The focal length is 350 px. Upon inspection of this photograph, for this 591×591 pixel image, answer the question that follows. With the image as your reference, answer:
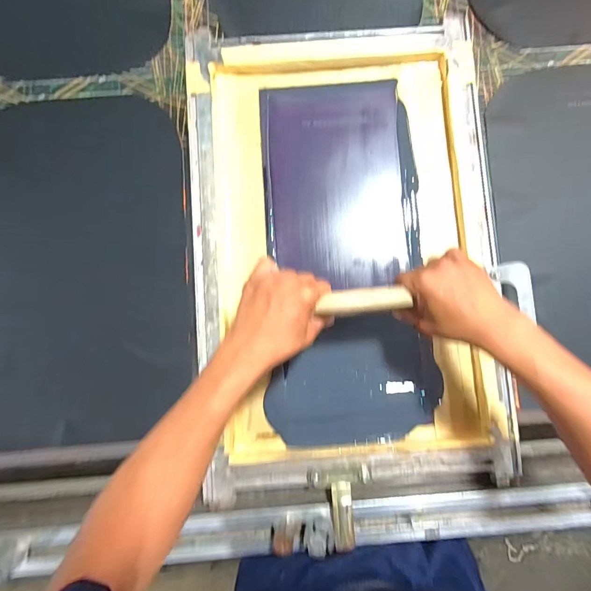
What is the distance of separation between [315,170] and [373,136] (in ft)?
0.340

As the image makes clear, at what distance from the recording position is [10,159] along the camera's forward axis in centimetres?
55.5

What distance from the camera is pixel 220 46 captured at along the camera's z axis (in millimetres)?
504

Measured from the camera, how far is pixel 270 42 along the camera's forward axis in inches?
19.60

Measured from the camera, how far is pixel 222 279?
0.504 m

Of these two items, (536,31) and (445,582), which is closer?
(445,582)

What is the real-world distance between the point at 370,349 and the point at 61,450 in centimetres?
46.2

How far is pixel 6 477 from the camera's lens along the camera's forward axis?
0.533 m

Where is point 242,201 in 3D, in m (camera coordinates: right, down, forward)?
(-0.075, -0.142, 0.518)

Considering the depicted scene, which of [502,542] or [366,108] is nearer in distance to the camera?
[366,108]

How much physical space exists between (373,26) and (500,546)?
1649 mm

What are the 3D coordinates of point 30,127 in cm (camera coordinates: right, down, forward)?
(-38.9, -25.4, 54.7)

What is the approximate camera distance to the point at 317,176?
0.518 metres

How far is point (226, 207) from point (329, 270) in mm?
176

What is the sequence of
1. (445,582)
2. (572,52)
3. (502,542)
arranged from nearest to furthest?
(445,582) → (572,52) → (502,542)

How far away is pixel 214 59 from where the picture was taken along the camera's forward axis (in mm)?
504

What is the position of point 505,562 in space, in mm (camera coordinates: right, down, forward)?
(766, 956, 1259)

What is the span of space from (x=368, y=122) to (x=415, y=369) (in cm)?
37.8

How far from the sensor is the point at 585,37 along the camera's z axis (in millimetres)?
464

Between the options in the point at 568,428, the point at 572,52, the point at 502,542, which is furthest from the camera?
the point at 502,542

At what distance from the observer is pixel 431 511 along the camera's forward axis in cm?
47.6

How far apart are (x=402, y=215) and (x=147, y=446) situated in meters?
0.420

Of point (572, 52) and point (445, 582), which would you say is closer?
point (445, 582)
